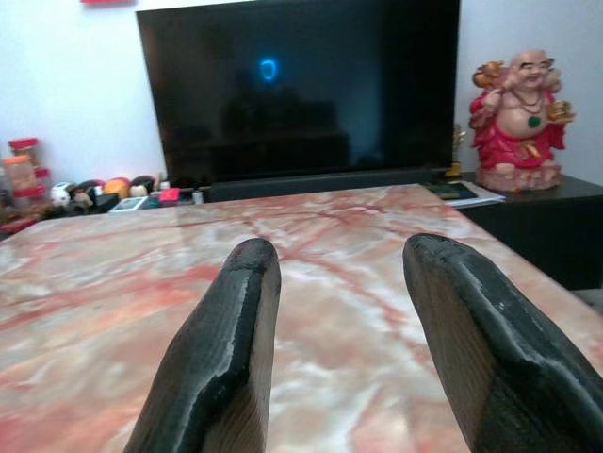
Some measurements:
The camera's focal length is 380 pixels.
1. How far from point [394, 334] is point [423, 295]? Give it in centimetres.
28.6
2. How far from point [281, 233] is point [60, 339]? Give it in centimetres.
34.1
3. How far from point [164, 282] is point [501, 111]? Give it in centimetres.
120.8
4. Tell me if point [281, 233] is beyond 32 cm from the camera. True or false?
True
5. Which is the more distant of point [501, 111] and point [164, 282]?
point [501, 111]
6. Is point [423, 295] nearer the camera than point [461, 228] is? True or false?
True
